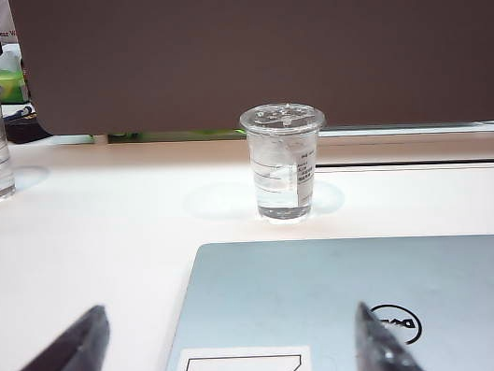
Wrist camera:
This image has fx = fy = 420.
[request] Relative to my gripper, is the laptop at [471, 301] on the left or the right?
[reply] right
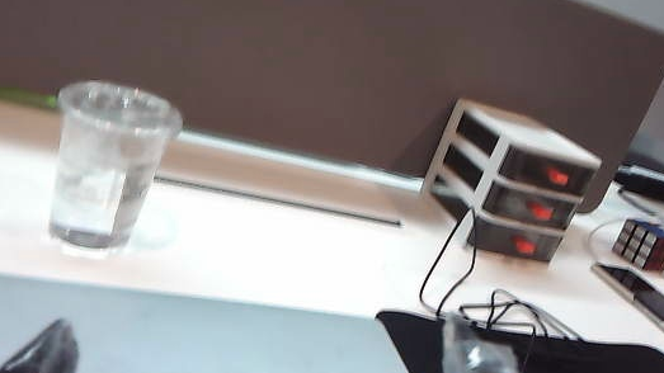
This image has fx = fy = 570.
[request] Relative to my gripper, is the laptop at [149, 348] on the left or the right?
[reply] left
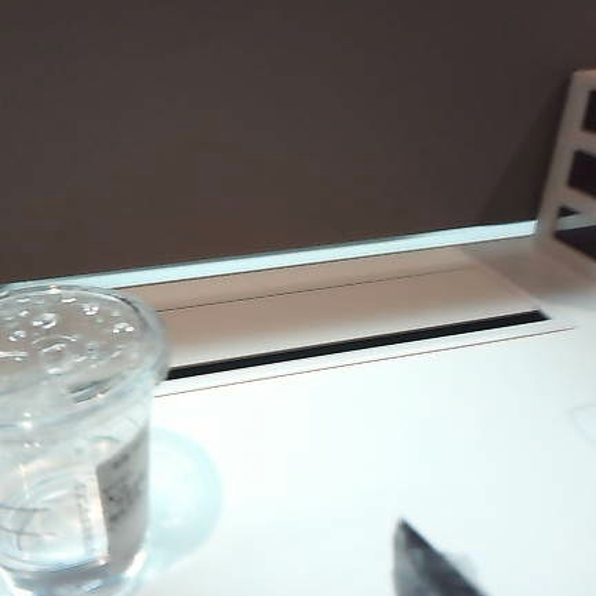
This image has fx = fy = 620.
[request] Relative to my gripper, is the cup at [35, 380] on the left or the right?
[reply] left
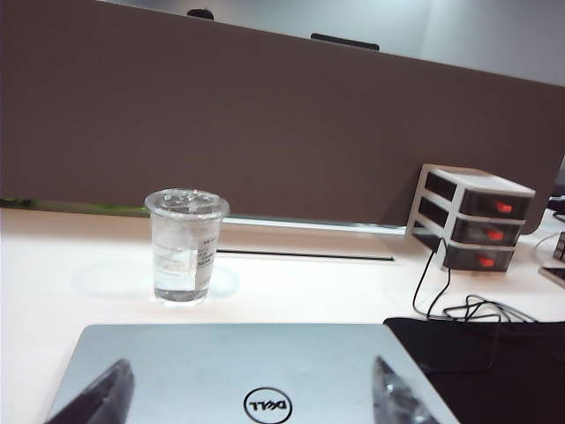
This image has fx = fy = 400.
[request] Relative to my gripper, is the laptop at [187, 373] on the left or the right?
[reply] left
